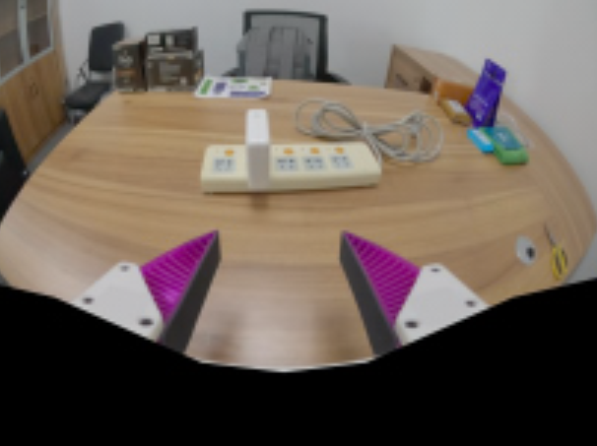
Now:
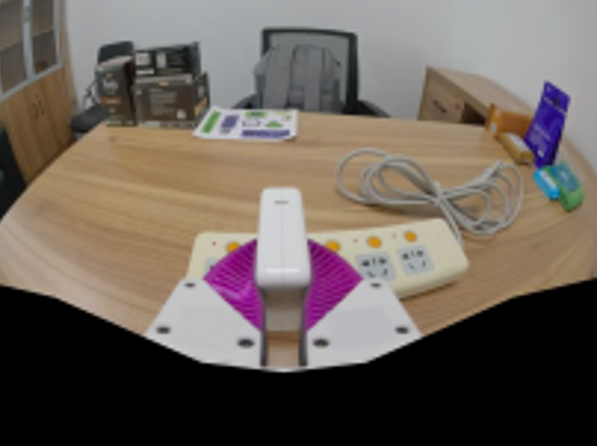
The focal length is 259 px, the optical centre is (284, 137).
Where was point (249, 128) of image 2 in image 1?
[235, 90]
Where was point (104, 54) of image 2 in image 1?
[98, 36]
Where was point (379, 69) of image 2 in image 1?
[351, 46]
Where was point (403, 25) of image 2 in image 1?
[374, 6]
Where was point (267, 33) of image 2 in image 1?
[248, 15]
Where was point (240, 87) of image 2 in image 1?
[225, 62]
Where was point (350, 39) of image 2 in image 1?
[321, 21]
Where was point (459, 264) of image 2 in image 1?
[373, 169]
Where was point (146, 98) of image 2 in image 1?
[156, 70]
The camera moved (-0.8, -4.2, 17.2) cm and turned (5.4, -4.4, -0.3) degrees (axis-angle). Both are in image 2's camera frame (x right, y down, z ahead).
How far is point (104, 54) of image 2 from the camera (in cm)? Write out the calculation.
Same point in image 1: (98, 36)
Lens distortion: too large to triangulate
Estimated depth: about 152.0 cm
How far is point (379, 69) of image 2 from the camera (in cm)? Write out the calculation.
Same point in image 1: (351, 46)
Lens distortion: too large to triangulate
Estimated depth: about 157.8 cm
